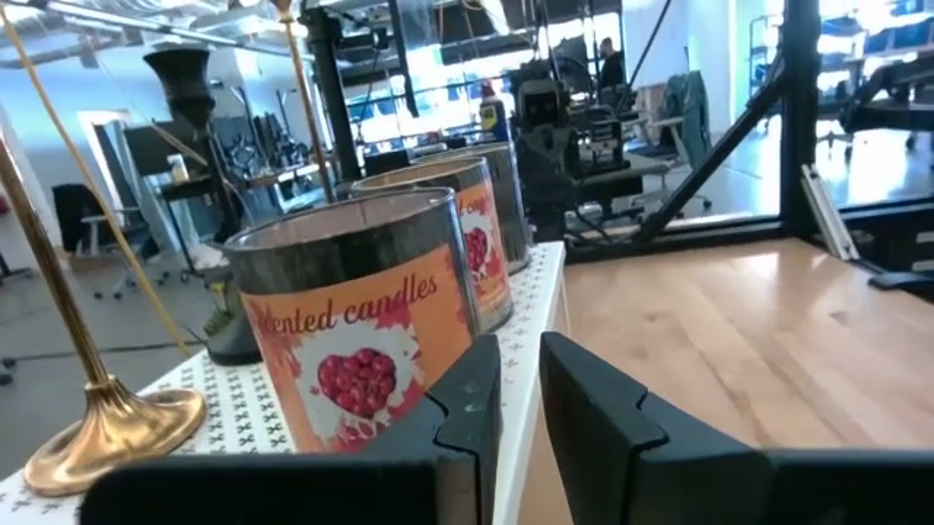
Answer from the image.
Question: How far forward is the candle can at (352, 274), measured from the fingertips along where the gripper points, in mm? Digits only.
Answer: 17

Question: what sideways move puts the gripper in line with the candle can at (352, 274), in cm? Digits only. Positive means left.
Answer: 4.1

